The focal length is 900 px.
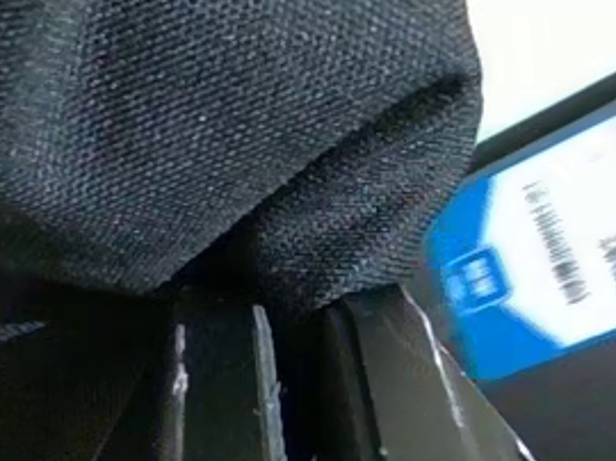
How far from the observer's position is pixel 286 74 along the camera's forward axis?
0.281ft

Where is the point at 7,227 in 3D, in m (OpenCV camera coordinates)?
(-0.028, 0.000, 0.082)

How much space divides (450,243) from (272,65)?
0.206m

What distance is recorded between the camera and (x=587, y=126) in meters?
0.269

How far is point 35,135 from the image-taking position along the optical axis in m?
0.078

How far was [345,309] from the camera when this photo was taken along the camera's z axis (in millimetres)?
98

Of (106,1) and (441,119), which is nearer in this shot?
(106,1)

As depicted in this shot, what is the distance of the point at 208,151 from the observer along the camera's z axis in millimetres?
87

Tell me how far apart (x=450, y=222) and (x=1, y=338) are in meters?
0.202

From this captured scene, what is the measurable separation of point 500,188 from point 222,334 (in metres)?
0.201

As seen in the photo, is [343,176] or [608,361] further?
[608,361]

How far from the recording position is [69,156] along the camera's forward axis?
8.1 centimetres

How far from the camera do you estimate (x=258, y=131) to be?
0.288 feet

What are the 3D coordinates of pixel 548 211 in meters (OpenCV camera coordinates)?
(0.069, -0.006, 0.271)

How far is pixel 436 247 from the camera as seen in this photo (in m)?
0.286

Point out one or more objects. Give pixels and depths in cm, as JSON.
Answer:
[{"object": "black cloth", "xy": [69, 35], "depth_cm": 7.4}]
